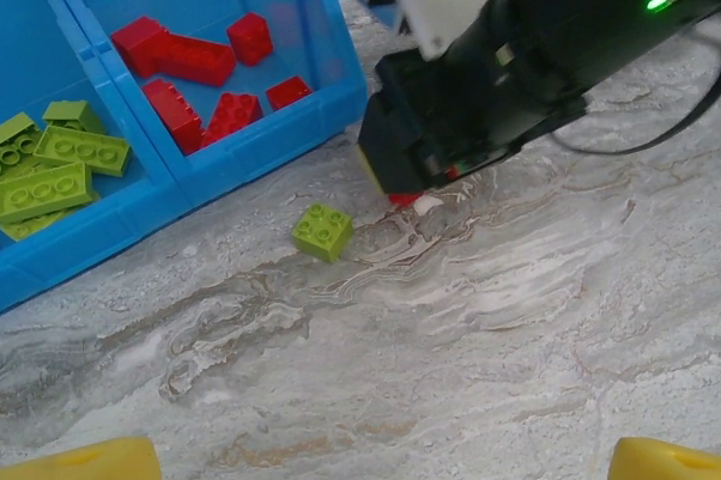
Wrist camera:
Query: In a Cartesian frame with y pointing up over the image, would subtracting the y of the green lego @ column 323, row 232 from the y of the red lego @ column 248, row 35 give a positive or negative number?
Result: positive
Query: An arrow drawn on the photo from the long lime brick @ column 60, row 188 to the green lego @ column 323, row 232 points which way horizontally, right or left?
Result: right
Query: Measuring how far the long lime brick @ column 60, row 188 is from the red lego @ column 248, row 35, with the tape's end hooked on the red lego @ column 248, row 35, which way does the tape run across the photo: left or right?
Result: left
